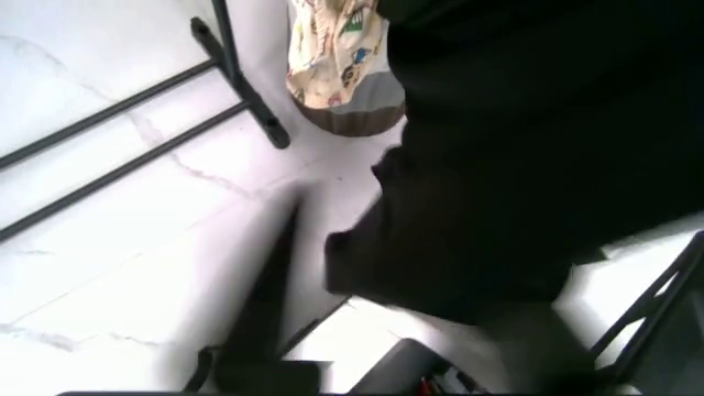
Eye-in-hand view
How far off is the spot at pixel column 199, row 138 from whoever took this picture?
80.5 centimeters

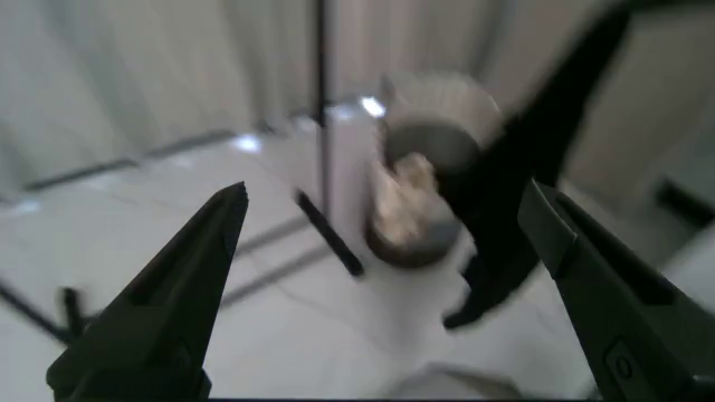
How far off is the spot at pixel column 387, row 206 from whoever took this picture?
75.2 centimeters

